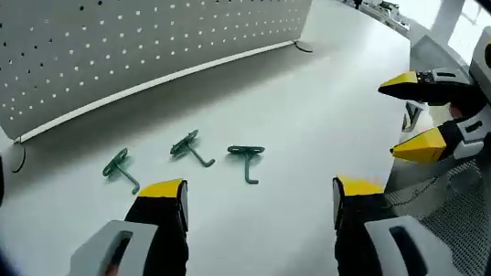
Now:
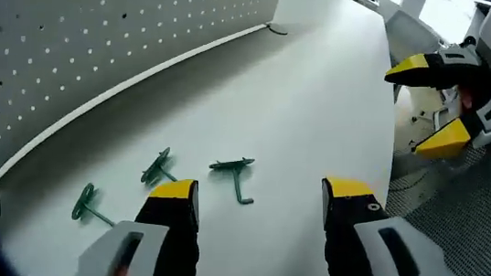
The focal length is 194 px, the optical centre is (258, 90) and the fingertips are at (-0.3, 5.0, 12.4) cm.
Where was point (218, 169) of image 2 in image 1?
[233, 152]
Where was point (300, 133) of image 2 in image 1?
[309, 135]
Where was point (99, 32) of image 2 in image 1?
[133, 37]
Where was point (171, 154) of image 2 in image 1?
[198, 136]
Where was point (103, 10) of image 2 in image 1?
[140, 19]
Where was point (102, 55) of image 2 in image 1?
[135, 56]
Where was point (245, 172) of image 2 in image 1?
[255, 158]
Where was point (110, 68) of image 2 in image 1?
[141, 67]
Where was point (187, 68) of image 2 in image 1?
[217, 73]
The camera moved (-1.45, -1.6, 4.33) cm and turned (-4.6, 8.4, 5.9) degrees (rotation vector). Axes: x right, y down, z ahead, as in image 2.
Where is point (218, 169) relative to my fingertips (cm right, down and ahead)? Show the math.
Same point in image 1: (233, 152)
Lens distortion: too large to triangulate
Depth ≈ 17.9 cm
Right of the camera ≈ -4.0 cm
Down from the camera ≈ 7.9 cm
Offset = (right, down, depth) - fingertips = (-4.0, 7.9, 17.9) - (-0.3, 5.0, 12.4) = (-3.7, 2.9, 5.5) cm
Between the fingers? no
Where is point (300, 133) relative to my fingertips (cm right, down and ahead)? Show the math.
Same point in image 1: (309, 135)
Lens distortion: too large to triangulate
Depth ≈ 23.9 cm
Right of the camera ≈ 5.3 cm
Down from the camera ≈ 5.6 cm
Offset = (right, down, depth) - fingertips = (5.3, 5.6, 23.9) - (-0.3, 5.0, 12.4) = (5.6, 0.6, 11.5) cm
Between the fingers? no
